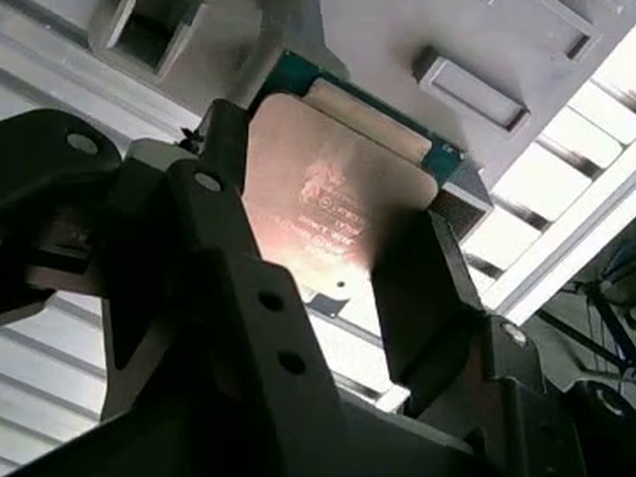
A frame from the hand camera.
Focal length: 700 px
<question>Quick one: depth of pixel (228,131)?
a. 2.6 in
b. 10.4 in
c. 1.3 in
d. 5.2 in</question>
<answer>d. 5.2 in</answer>
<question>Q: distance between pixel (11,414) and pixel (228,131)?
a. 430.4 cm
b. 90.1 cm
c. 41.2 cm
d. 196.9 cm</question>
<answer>c. 41.2 cm</answer>
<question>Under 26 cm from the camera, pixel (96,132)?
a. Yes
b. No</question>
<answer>a. Yes</answer>
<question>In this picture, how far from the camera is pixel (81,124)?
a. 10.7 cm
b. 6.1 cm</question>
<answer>a. 10.7 cm</answer>
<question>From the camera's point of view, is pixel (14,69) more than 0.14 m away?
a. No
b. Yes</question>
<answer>b. Yes</answer>
